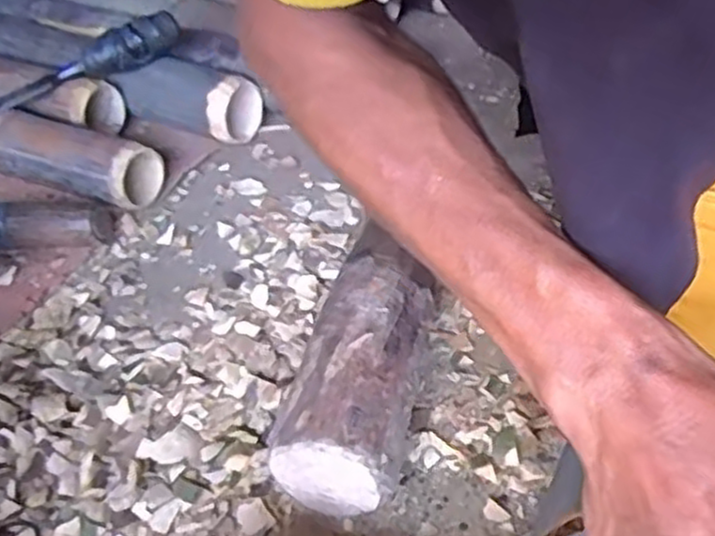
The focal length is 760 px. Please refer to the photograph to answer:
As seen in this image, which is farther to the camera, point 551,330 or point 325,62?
point 325,62

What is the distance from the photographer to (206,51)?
2.347ft

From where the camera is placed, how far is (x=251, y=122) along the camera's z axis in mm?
700

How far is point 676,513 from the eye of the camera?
0.217 metres

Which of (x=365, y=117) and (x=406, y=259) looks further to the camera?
(x=406, y=259)

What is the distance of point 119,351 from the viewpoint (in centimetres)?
54.4

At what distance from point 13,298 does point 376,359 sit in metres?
0.310

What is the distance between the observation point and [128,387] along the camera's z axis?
520 millimetres

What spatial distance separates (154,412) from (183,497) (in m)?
0.071

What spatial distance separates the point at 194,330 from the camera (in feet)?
1.819

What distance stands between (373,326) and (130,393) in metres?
0.180

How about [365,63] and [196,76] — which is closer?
[365,63]

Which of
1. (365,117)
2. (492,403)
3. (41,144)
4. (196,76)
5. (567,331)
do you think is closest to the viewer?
(567,331)

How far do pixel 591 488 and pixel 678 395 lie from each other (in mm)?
44

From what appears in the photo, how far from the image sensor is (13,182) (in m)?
0.683

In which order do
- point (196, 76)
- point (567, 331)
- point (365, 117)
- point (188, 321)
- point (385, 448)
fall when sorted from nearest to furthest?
point (567, 331), point (365, 117), point (385, 448), point (188, 321), point (196, 76)

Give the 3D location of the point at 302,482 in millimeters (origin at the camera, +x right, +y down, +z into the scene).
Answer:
(-31, 120, 422)

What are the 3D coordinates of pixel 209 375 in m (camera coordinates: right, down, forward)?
(-0.101, 0.073, 0.522)

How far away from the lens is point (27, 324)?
0.567m

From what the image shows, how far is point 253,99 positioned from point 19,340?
0.936 ft

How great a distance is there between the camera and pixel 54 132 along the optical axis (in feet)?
2.108

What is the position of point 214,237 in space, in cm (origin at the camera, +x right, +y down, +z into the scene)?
(-11.6, -2.4, 62.4)

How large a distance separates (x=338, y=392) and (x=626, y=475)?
20.9cm
